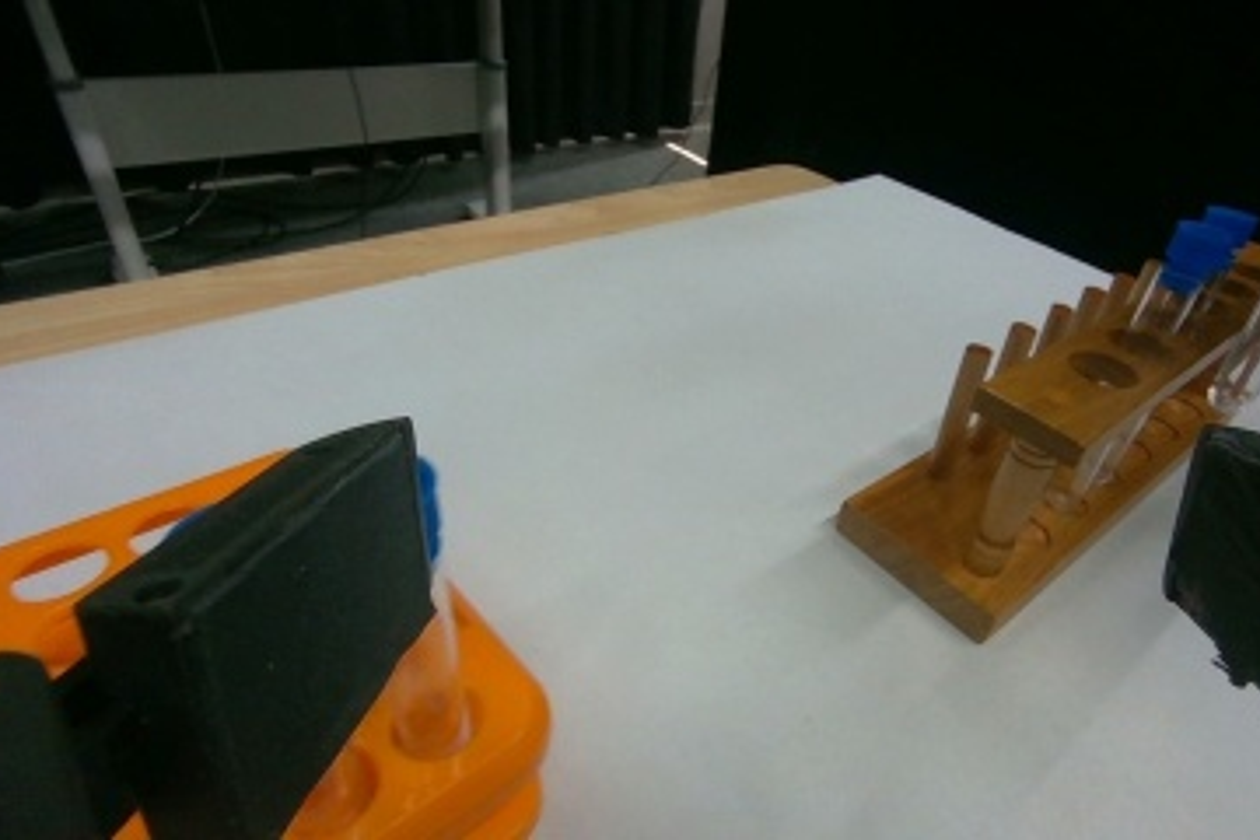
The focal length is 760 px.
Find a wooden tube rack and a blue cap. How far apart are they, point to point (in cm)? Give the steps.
Wooden tube rack: at (1009, 537), depth ≈ 25.0 cm
Blue cap: at (1202, 253), depth ≈ 23.5 cm
Difference across the image ≈ 10.6 cm
Depth difference = 25.0 − 23.5 = 1.5 cm
Distance = √(difference across the image² + depth difference²) = √(10.6² + 1.5²) = 10.7 cm
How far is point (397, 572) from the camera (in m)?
0.079
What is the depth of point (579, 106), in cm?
233.0
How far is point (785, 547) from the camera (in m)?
0.279
